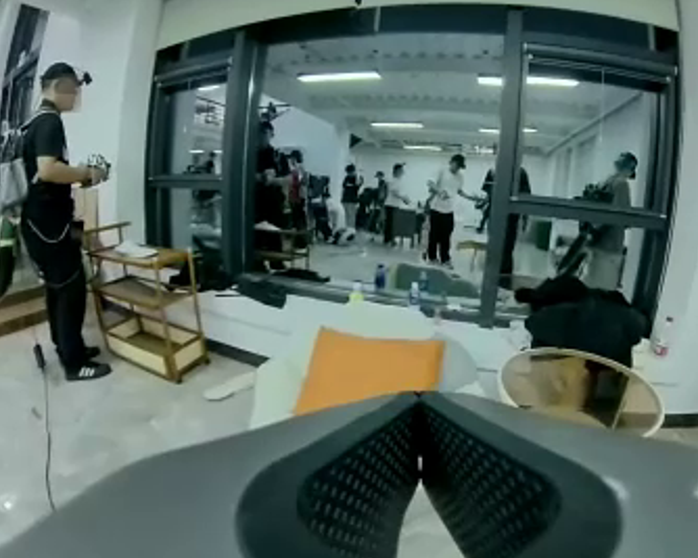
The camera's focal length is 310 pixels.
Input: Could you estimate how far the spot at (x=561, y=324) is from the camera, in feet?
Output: 4 feet
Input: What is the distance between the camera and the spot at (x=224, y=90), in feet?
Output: 7 feet
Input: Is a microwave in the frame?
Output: No
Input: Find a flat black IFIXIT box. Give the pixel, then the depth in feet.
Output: I don't see any flat black IFIXIT box in this image.
